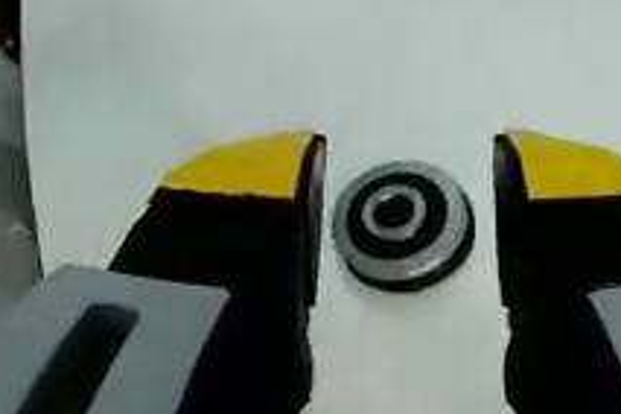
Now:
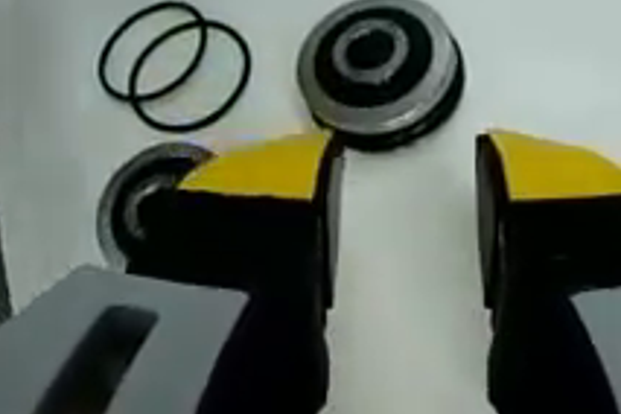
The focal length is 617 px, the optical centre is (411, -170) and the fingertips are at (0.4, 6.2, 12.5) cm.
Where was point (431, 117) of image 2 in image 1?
[449, 262]
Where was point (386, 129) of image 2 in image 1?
[409, 277]
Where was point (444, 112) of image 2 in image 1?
[460, 256]
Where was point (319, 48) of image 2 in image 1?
[349, 208]
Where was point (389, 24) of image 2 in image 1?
[408, 189]
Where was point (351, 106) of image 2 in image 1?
[379, 258]
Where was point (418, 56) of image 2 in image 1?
[435, 216]
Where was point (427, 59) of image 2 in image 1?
[443, 217]
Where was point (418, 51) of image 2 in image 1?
[435, 211]
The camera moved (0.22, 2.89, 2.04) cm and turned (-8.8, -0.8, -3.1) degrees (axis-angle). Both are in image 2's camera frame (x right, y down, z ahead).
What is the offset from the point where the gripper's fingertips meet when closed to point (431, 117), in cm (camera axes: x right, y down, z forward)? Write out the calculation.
Same point in image 1: (449, 262)
Lens distortion: too large to triangulate
Depth ≈ 13.9 cm
Right of the camera ≈ 0.5 cm
Down from the camera ≈ 7.0 cm
Offset = (right, down, depth) - fingertips = (0.5, 7.0, 13.9) - (0.4, 6.2, 12.5) = (0.1, 0.8, 1.4) cm
Between the fingers? maybe
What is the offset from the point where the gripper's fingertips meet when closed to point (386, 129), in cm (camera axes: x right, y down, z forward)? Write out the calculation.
Same point in image 1: (409, 277)
Lens distortion: too large to triangulate
Depth ≈ 13.5 cm
Right of the camera ≈ -0.6 cm
Down from the camera ≈ 7.1 cm
Offset = (right, down, depth) - fingertips = (-0.6, 7.1, 13.5) - (0.4, 6.2, 12.5) = (-1.0, 0.9, 1.0) cm
Between the fingers? maybe
